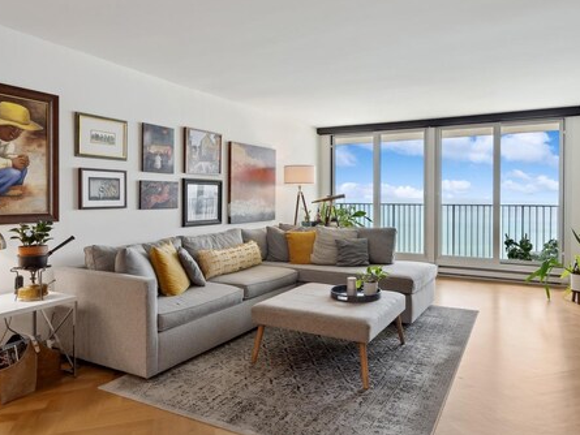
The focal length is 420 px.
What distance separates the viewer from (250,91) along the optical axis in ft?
15.7

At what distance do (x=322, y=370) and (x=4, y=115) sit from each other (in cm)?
286

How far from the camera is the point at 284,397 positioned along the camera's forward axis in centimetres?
254

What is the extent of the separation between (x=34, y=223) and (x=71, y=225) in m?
0.29

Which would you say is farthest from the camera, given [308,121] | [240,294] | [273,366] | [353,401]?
[308,121]

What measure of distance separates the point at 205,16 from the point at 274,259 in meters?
2.94

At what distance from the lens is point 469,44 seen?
3212 mm

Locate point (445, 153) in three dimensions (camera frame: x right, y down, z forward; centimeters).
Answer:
(245, -101, 644)

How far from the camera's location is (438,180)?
6.41m

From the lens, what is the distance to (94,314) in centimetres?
303

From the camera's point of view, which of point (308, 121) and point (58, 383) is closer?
point (58, 383)

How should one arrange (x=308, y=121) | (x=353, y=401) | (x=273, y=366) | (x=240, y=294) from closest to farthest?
(x=353, y=401)
(x=273, y=366)
(x=240, y=294)
(x=308, y=121)

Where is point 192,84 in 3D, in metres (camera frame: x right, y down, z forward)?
(-1.01, -1.40, 4.49)

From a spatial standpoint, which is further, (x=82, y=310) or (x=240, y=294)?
(x=240, y=294)

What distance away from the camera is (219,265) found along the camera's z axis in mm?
4094

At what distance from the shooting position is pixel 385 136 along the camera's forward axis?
272 inches

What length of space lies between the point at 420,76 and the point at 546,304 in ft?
9.73

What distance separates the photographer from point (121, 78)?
393 cm

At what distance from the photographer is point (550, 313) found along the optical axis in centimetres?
424

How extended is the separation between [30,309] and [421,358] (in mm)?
2699

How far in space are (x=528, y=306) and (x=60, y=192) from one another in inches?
189

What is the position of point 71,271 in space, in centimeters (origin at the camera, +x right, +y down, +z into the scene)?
(-161, 40, 317)

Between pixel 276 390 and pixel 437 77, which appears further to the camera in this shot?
pixel 437 77
